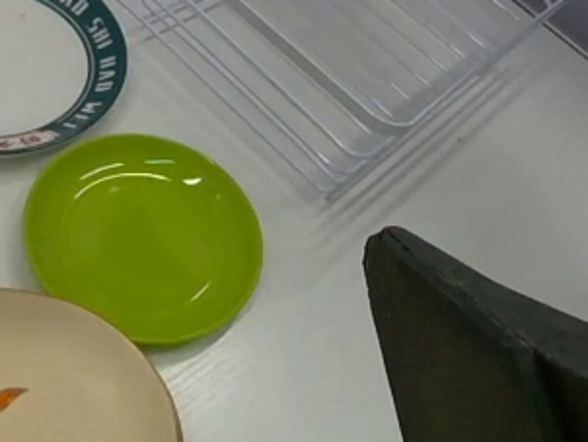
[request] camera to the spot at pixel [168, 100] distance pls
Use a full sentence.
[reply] Seen from the camera, the spot at pixel [168, 100] lies at a depth of 554 millimetres.
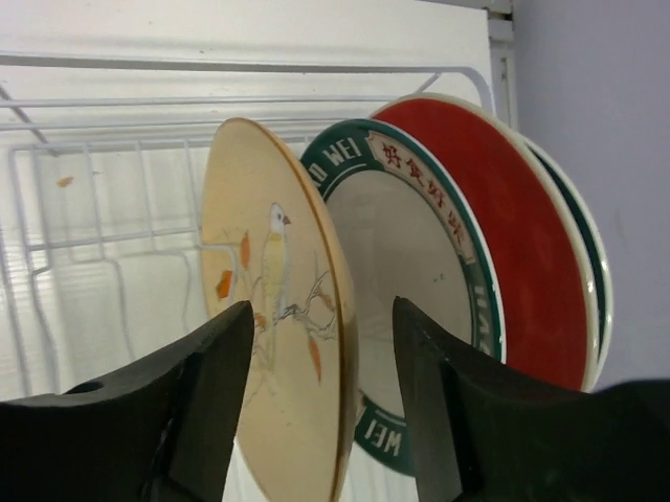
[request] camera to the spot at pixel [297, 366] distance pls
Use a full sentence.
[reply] Seen from the camera, the spot at pixel [297, 366] lies at a depth of 199 millimetres.
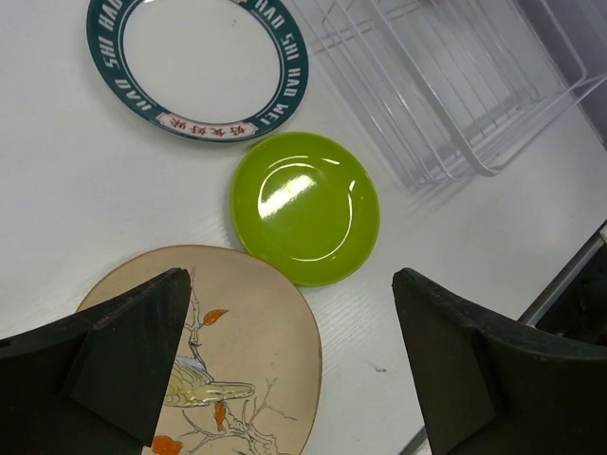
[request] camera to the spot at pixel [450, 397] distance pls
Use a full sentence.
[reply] Seen from the camera, the spot at pixel [450, 397] lies at a depth of 94 millimetres.
